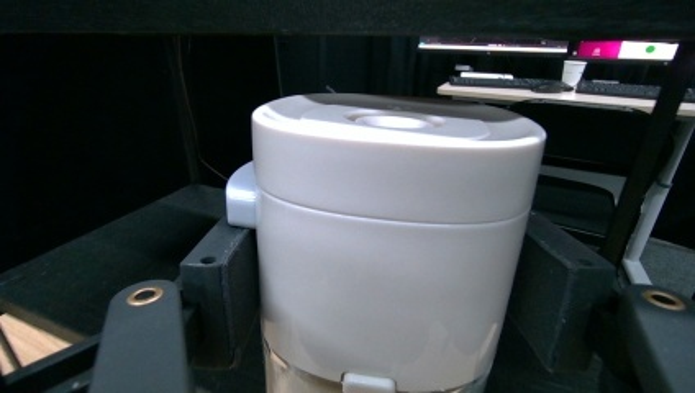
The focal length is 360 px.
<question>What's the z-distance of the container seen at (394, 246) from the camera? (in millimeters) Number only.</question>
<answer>63</answer>
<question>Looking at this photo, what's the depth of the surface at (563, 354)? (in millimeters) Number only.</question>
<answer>72</answer>
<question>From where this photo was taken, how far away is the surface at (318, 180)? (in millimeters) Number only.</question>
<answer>62</answer>
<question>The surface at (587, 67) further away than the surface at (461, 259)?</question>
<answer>Yes</answer>
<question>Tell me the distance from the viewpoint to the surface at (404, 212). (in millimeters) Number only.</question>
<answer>61</answer>
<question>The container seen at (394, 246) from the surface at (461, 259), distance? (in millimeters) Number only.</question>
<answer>13</answer>
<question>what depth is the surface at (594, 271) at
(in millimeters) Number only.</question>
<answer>67</answer>
